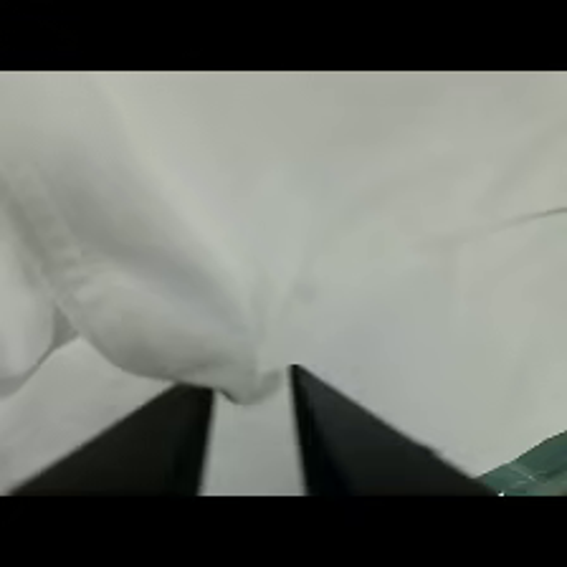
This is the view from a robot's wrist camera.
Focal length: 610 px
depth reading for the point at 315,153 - 0.220 m
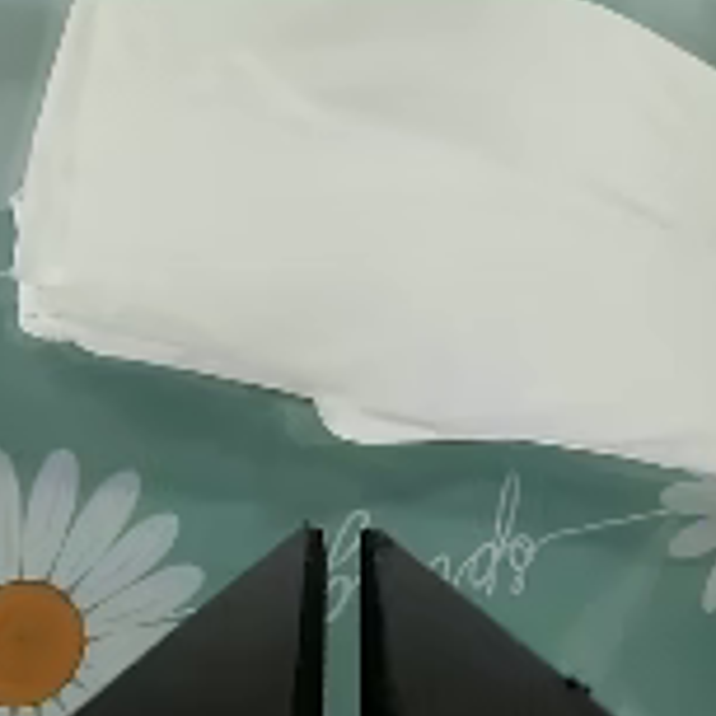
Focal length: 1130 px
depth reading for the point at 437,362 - 0.410 m
